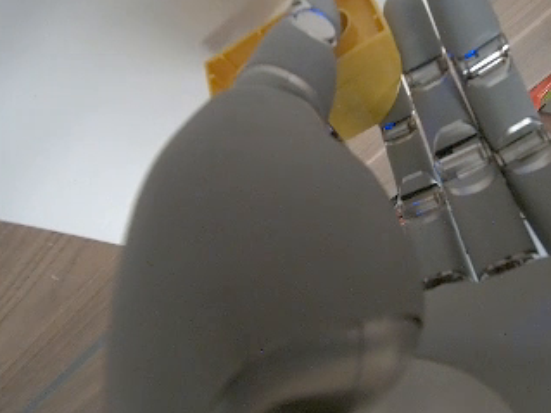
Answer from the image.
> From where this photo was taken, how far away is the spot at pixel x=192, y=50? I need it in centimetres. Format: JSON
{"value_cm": 14}
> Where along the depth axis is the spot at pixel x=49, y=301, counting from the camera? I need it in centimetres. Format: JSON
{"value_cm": 29}
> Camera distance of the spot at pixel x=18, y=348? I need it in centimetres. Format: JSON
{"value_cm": 33}
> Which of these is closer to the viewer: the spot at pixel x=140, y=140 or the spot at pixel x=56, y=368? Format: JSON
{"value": "spot at pixel x=140, y=140"}
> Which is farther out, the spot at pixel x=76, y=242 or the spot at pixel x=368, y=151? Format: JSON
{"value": "spot at pixel x=368, y=151"}
